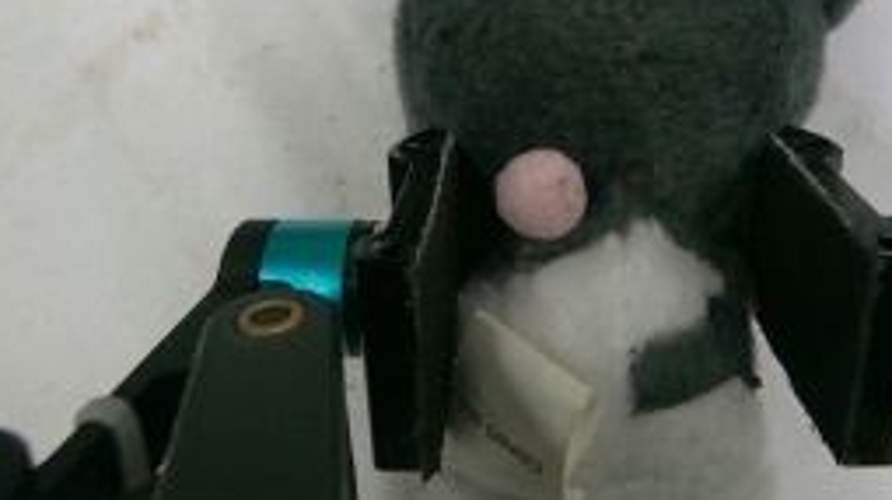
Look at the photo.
**Question:** Suppose you stand behind the camera facing the same way. Which shoulder, right or left, is the plush toy at x=610, y=54 closer to?
**Answer:** Right.

**Question:** If the camera swivels sideways, in which direction, left or right, does the plush toy at x=610, y=54 get centred before it is lost?
**Answer:** Right.

